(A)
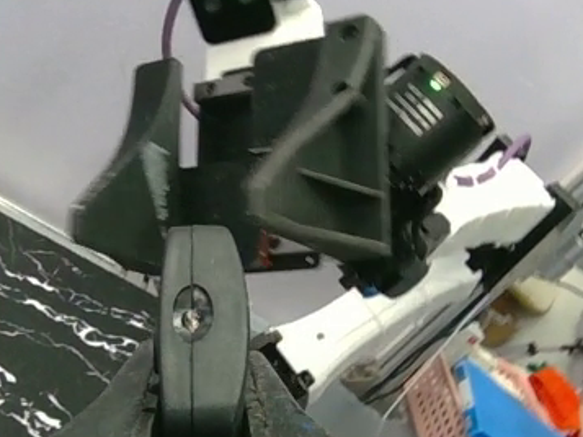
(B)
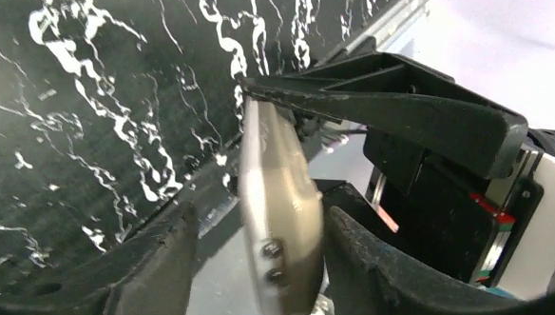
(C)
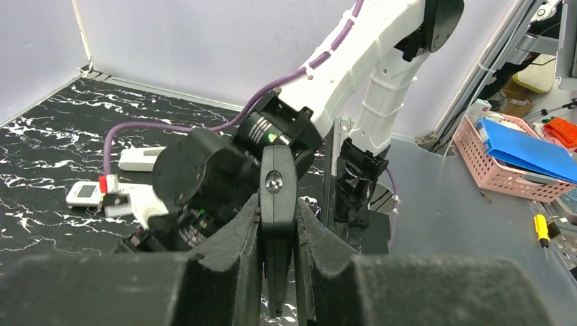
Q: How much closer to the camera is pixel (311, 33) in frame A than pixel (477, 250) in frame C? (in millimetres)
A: 247 mm
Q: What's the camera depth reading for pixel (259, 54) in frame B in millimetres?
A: 457 mm
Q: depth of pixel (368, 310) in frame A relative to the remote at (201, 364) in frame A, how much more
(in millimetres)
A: 517 mm
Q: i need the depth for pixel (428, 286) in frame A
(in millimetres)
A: 630 mm
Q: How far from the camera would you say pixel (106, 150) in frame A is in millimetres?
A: 810 mm
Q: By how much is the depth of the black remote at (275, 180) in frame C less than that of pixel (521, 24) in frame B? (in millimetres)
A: 555 mm
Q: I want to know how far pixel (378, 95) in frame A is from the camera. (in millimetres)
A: 295 mm
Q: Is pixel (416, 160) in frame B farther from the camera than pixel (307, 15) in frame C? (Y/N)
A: N
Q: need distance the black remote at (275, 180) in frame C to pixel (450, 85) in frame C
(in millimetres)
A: 809 mm
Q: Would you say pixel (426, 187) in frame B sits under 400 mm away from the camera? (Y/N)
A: Y
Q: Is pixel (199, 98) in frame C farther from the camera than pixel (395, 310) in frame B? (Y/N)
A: Y
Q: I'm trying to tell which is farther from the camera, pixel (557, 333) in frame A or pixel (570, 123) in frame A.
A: pixel (557, 333) in frame A
